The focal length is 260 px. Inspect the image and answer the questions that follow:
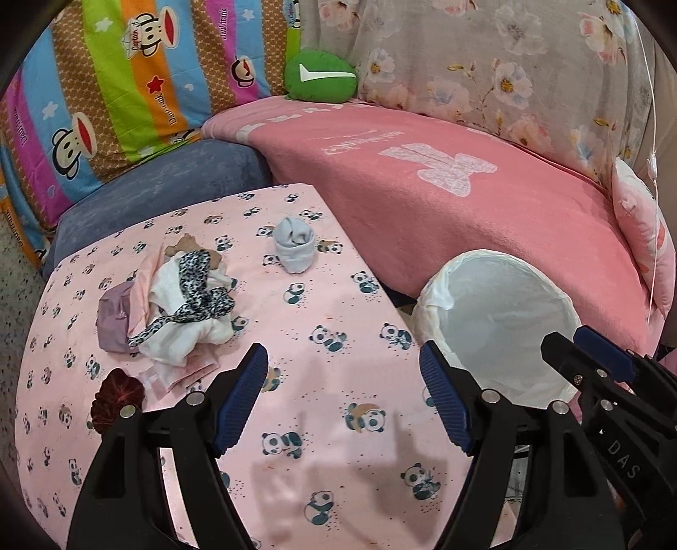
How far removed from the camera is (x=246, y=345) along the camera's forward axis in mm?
242

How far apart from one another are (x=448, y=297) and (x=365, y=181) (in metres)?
0.28

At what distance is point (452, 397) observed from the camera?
0.253 ft

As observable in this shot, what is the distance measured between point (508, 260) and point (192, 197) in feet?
2.35

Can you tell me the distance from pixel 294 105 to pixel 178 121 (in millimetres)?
466

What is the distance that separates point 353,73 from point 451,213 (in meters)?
1.03

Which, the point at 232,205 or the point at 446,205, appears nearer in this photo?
the point at 446,205

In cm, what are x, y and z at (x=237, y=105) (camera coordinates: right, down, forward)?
(-44.8, -71.8, 85.1)

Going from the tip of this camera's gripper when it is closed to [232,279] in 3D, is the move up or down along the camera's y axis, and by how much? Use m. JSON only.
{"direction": "up", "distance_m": 0.033}

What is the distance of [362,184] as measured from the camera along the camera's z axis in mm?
466

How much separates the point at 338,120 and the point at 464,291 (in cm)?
63.2

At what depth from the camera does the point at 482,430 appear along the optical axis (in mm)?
61

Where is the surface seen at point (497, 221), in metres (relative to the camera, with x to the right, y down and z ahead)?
(0.239, -0.087, 0.352)

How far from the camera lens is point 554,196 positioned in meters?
0.45

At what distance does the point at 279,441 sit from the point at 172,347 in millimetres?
121

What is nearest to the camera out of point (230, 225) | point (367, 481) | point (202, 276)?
point (367, 481)

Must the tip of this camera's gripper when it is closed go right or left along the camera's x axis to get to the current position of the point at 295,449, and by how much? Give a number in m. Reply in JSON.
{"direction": "left", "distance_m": 0.040}

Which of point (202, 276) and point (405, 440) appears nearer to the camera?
point (405, 440)

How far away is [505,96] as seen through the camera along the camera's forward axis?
0.61 m

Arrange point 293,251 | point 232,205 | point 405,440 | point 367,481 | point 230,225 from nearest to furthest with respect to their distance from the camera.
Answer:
1. point 367,481
2. point 405,440
3. point 293,251
4. point 230,225
5. point 232,205

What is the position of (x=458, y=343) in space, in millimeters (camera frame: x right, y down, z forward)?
(213, 123, 444)

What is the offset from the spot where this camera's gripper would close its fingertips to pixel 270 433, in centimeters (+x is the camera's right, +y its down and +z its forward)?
(-6.2, 9.6, 5.3)

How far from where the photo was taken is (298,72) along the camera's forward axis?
895 millimetres

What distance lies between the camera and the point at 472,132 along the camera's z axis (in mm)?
735

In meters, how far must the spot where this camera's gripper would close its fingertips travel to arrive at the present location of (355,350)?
0.12

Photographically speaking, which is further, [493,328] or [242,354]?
[493,328]

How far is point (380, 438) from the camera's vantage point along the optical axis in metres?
0.19
